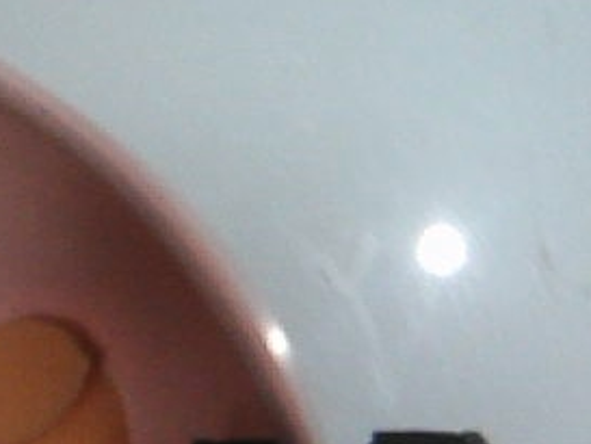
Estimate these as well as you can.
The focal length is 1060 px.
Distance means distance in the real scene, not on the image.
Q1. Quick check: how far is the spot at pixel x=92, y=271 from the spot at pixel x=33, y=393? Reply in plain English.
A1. Looks like 0.020 metres.

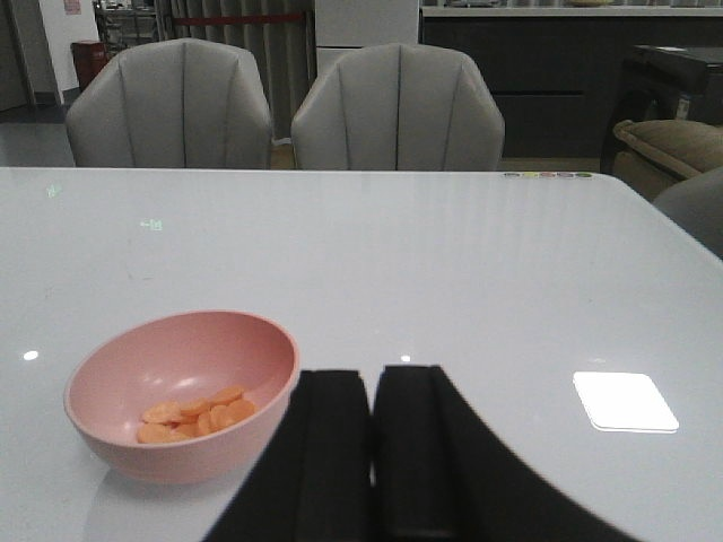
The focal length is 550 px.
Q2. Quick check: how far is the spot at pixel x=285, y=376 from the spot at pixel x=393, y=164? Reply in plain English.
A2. Looks like 1.031 metres.

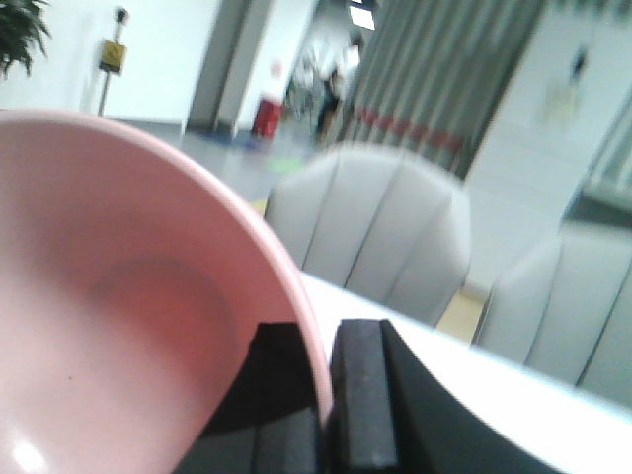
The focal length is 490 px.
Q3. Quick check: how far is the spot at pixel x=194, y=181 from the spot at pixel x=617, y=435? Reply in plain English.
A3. Looks like 0.640 metres.

